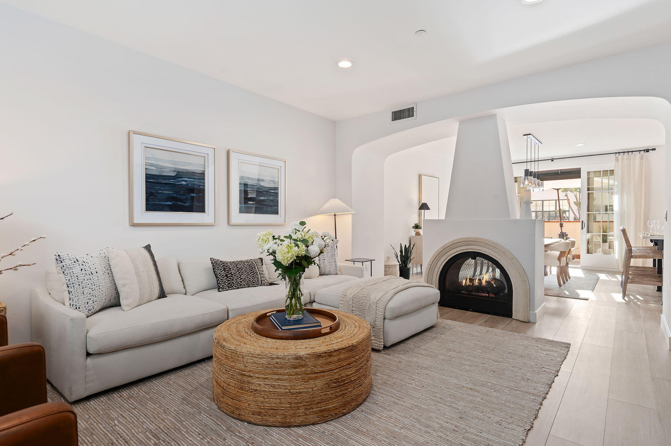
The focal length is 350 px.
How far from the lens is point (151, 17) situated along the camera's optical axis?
8.60 ft

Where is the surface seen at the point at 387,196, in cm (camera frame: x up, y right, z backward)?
(48, 94, -638)

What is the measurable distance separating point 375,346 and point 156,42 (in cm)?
313

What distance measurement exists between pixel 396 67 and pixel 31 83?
300 cm

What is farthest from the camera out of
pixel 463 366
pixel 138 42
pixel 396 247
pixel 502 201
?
pixel 396 247

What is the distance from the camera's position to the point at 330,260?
13.6 ft

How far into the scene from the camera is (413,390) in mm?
2148

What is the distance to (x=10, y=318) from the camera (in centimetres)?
250

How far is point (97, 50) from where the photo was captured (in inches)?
114

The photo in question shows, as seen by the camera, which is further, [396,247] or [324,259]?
[396,247]

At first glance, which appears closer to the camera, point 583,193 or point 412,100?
point 412,100

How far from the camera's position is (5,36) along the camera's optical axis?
8.13 feet

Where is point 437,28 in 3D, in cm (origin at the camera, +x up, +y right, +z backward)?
(152, 80, -275)

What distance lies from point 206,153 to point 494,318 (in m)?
3.55

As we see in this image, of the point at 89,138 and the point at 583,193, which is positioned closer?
the point at 89,138

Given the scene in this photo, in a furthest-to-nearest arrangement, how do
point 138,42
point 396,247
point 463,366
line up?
point 396,247 > point 138,42 > point 463,366

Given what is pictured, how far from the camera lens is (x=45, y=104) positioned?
2.65m

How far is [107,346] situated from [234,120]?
8.66 ft

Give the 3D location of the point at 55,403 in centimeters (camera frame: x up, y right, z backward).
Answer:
(-51, -78, -98)

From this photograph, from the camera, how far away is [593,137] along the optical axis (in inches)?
238

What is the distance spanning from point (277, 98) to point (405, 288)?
2.75m

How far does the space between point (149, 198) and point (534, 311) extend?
3.99m

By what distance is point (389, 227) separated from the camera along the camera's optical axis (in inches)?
254
